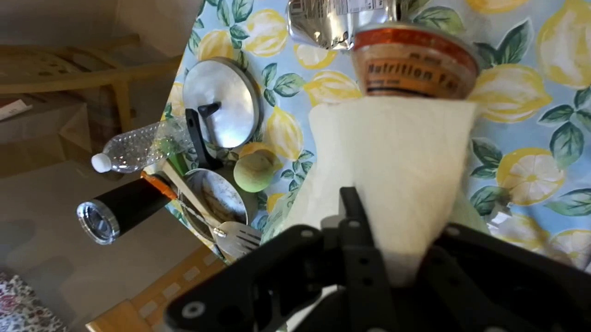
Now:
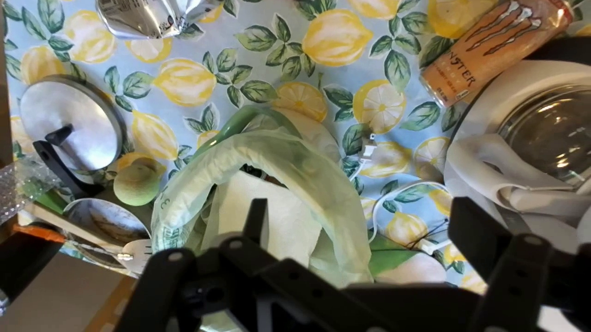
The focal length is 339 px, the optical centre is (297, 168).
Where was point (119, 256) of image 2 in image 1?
[214, 230]
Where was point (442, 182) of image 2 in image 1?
hidden
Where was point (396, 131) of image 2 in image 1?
[539, 207]
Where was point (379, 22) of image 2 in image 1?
[565, 90]
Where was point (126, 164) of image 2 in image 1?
[249, 151]
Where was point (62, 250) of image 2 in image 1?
[167, 205]
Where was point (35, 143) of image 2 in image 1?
[187, 109]
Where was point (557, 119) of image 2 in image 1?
out of view
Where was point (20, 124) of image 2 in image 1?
[179, 90]
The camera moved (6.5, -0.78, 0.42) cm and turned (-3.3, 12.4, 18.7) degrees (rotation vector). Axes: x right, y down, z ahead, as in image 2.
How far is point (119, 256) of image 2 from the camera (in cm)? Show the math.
Same point in image 1: (214, 230)
Lens distortion: small
With the camera's turn undone = (214, 230) rotated by (3.3, -12.4, -18.7) degrees = (157, 251)
Parallax in x = 157 - 119 = 38 px
Pixels from centre = 157 - 297 = -140 px
Depth = (focal length × move right - pixels from centre × move ahead) / parallax = (339 × 6.5 - (-140) × 0.42) / 38 = (2203.5 - (-58.8)) / 38 = 2262.3 / 38 = 59.5 cm
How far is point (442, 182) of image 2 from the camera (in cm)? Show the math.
Same point in image 1: hidden, so can't triangulate
Depth ≈ 52.5 cm
